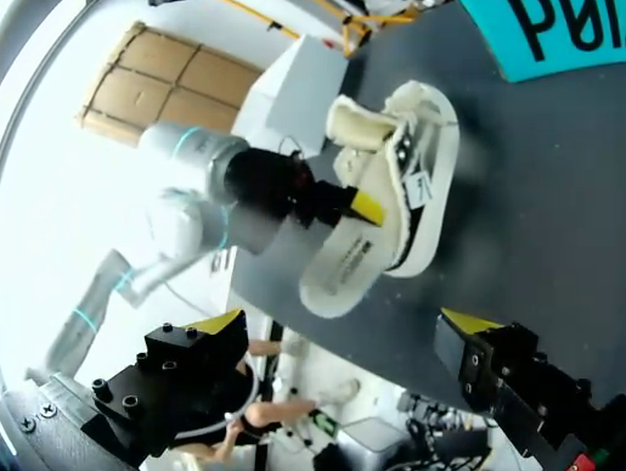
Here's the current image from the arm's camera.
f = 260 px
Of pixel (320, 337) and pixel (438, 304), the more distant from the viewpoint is pixel (320, 337).
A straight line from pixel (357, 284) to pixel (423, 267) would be 8 centimeters long.
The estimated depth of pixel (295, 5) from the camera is 150 centimeters.
